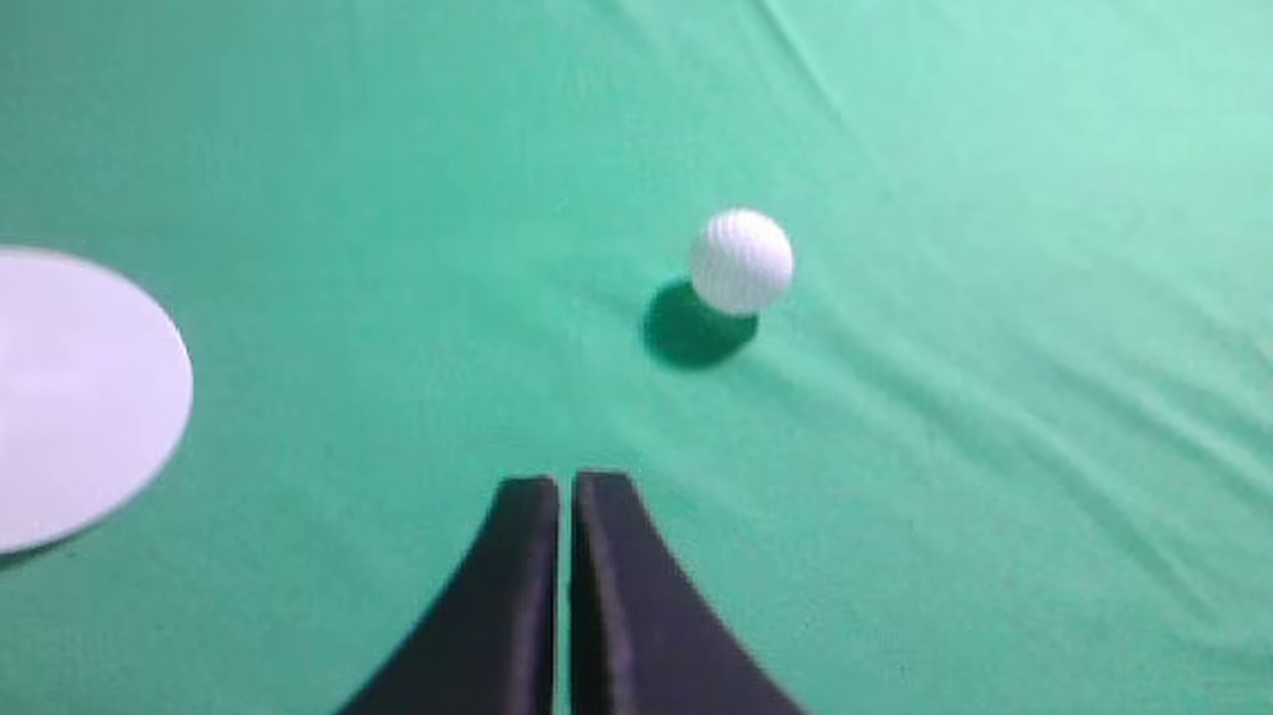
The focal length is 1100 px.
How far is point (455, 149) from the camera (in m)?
0.482
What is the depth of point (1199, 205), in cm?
52.4
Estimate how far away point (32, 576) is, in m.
0.321
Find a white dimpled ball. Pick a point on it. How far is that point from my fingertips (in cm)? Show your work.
Where the fingertips would meet: at (574, 560), depth ≈ 12.0 cm
White dimpled ball: at (741, 261), depth ≈ 40.6 cm
Forward = object depth − fingertip depth = 40.6 − 12.0 = 28.6 cm
Right of the fingertips ≈ 6.7 cm
Down from the fingertips ≈ -3.4 cm
Distance = √(forward² + right² + down²) = √(28.6² + 6.7² + (-3.4)²) = 29.6 cm
